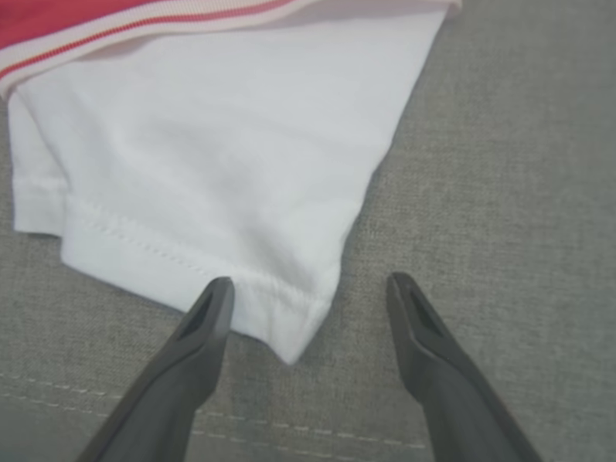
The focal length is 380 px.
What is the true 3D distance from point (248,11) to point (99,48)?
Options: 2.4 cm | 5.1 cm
5.1 cm
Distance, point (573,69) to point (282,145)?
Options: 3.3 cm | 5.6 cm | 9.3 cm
9.3 cm
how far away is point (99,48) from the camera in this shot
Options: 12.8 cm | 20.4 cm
12.8 cm
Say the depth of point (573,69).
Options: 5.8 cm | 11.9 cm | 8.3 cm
11.9 cm
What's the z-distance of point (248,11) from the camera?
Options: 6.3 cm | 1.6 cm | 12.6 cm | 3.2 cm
12.6 cm
